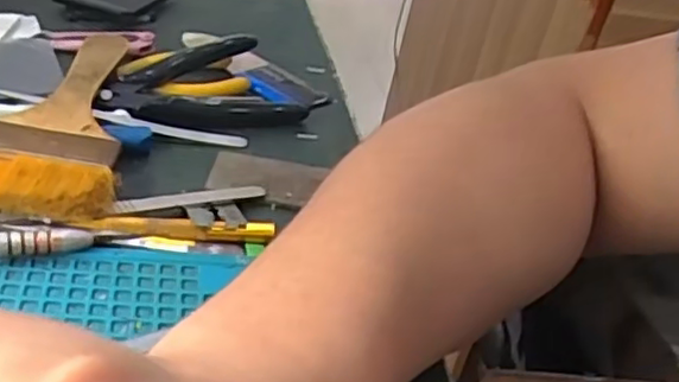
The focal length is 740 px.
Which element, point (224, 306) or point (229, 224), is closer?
point (224, 306)

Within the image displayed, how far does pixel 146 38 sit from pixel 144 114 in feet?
0.330

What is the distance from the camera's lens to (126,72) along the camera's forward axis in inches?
14.79

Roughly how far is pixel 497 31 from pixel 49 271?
743 mm

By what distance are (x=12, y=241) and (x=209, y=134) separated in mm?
130

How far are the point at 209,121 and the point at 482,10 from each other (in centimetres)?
62.1

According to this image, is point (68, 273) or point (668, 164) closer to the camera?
point (68, 273)

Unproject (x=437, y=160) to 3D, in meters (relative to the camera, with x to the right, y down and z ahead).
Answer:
(0.030, -0.010, 0.252)

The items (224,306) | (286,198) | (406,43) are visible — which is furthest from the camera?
(406,43)

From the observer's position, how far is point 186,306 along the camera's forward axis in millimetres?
253

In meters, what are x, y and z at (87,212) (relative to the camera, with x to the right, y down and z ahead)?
(-0.095, 0.008, 0.266)

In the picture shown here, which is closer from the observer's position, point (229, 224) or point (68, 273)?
point (68, 273)

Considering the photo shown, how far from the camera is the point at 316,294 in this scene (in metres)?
0.184

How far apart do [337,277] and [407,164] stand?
0.217 feet

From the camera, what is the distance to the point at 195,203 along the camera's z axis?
0.977ft

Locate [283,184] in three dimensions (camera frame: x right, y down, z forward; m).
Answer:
(-0.027, -0.003, 0.330)

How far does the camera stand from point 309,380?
6.24 inches

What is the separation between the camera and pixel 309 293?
0.184m

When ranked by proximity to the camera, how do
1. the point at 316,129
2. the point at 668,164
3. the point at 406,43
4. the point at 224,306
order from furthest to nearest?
the point at 406,43, the point at 316,129, the point at 668,164, the point at 224,306

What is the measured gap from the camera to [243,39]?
1.368 feet

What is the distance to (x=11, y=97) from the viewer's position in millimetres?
328

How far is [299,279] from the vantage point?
189mm
